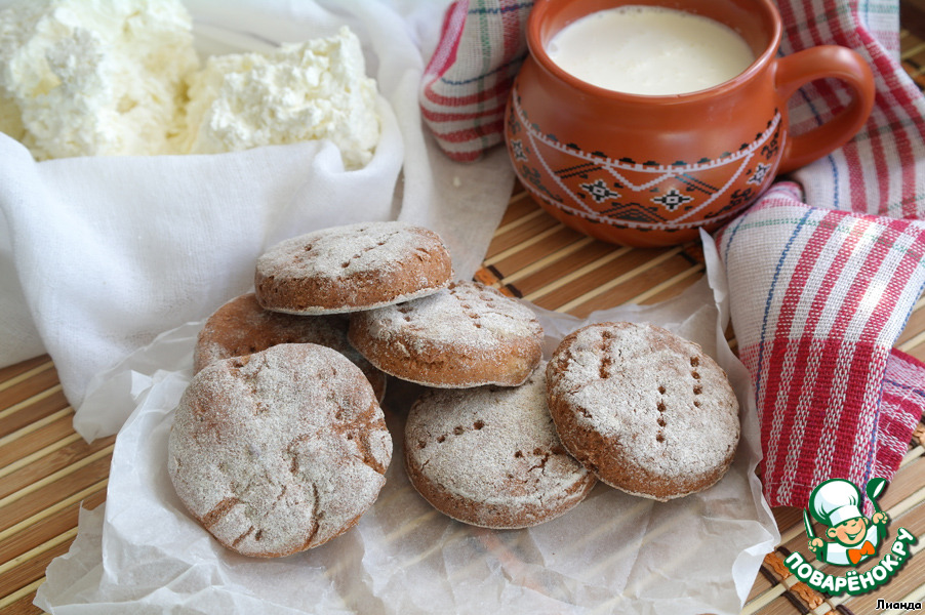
### Roughly how far is point [39, 215] from the mug handle at [842, 120] in the actual scene? Answer in a sentence.
The distance separating point [39, 215] and the mug handle at [842, 120] is roughly 31.7 centimeters.

### Roughly how far is point [0, 278] from point [577, 356] in the actual scene? Answer in a sentence.
The distance separating point [0, 278] and point [577, 356] is roughly 22.8 centimeters.

### Of the mug handle and point [577, 356], which has the smaller depth? Answer in a sentence.
When the mug handle and point [577, 356] are compared by distance to the camera, the closer is point [577, 356].

